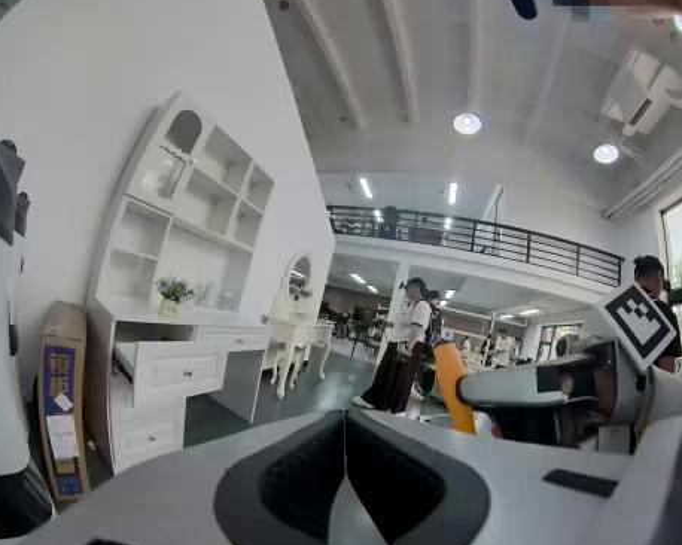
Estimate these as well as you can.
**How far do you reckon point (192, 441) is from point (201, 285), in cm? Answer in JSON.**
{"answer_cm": 107.9}

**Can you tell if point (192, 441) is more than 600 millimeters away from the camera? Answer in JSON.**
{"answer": true}

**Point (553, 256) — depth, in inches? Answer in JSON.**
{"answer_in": 157.1}

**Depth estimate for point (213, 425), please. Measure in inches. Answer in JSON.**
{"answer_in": 47.0}

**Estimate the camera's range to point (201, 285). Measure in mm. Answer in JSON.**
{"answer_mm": 1547}

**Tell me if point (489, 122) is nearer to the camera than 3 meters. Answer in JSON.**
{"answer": false}

